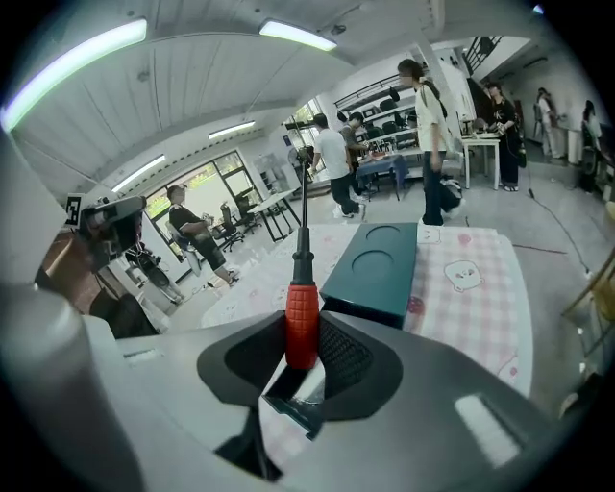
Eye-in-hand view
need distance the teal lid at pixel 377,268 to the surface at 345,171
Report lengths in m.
1.970

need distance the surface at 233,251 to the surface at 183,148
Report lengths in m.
2.924

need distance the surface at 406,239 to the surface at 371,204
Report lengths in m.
2.453

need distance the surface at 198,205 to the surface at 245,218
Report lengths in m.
1.645

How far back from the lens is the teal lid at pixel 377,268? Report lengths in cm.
24.9

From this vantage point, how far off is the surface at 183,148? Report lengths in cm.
252.7

